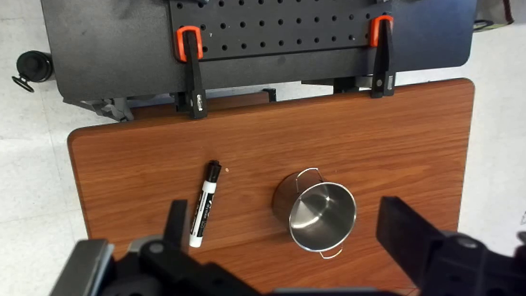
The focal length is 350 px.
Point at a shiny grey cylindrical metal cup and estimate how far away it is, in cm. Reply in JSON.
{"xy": [314, 204], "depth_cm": 52.7}
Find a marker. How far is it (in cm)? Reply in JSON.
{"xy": [197, 227], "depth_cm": 48.7}
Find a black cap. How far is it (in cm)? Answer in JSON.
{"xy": [215, 166], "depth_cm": 46.2}
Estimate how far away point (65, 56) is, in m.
0.414
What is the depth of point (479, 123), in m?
1.547
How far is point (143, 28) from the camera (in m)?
0.423
